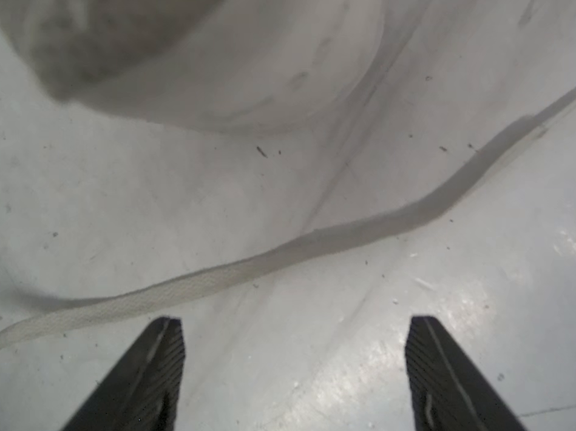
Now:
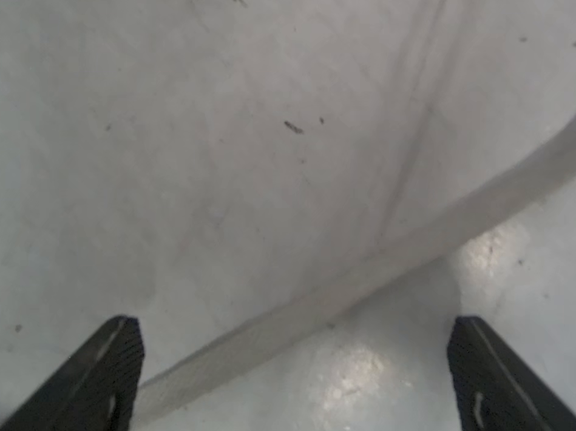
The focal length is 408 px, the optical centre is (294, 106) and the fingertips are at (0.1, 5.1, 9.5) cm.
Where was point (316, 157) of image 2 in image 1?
[271, 174]
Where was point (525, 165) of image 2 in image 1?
[396, 213]
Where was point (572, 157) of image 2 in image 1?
[421, 216]
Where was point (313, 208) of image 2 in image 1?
[262, 207]
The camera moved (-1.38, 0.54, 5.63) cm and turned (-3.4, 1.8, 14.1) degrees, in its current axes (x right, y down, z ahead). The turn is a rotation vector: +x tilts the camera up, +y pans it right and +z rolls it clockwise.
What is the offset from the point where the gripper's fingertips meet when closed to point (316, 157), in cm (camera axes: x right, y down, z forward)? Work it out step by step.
In image 1: (271, 174)
Lens distortion: small
Without the rotation = (271, 174) rotated by (3.4, -1.8, -14.1) degrees = (273, 155)
Disparity in x = 273 - 316 = -43 px
Pixels from centre = 273 - 294 = -21 px
Depth = (focal length · move right - pixels from centre · move ahead) / disparity = (408 · (-1.38) - (-21) · 5.63) / (-43) = (-563.04 - (-118.23)) / (-43) = -444.81 / (-43) = 10.3 cm
Right of the camera = (x - centre x) · depth / focal length = (316 - 294) · 10.3 / 408 = 0.6 cm
Down from the camera = (y - centre y) · depth / focal length = (157 - 106) · 10.3 / 408 = 1.3 cm
Offset = (right, down, depth) - fingertips = (0.6, 1.3, 10.3) - (0.1, 5.1, 9.5) = (0.5, -3.8, 0.8) cm
Between the fingers? no
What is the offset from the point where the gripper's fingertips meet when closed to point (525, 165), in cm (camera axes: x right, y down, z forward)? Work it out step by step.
In image 1: (396, 213)
Lens distortion: small
Without the rotation = (396, 213) rotated by (3.4, -1.8, -14.1) degrees = (401, 161)
Disparity in x = 401 - 525 = -124 px
Pixels from centre = 401 - 294 = 107 px
Depth = (focal length · move right - pixels from centre · move ahead) / disparity = (408 · (-1.38) - 107 · 5.63) / (-124) = (-563.04 - 602.41) / (-124) = -1165.45 / (-124) = 9.4 cm
Right of the camera = (x - centre x) · depth / focal length = (525 - 294) · 9.4 / 408 = 5.3 cm
Down from the camera = (y - centre y) · depth / focal length = (165 - 106) · 9.4 / 408 = 1.4 cm
Offset = (right, down, depth) - fingertips = (5.3, 1.4, 9.4) - (0.1, 5.1, 9.5) = (5.2, -3.7, -0.1) cm
Between the fingers? no
